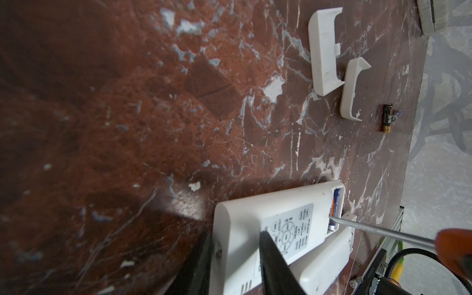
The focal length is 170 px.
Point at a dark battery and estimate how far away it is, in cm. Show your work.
Pixel: (387, 107)
Opposite edges: (386, 132), (388, 104)
Size in the image = √((388 − 386)² + (132 − 104)²) = 28 px
Real size ≈ 4.2 cm
Depth = focal length × real size ÷ size in the image = 170 × 4.2 ÷ 28 = 25.5 cm
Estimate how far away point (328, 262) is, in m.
0.163
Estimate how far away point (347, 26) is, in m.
0.159
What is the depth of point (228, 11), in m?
0.085
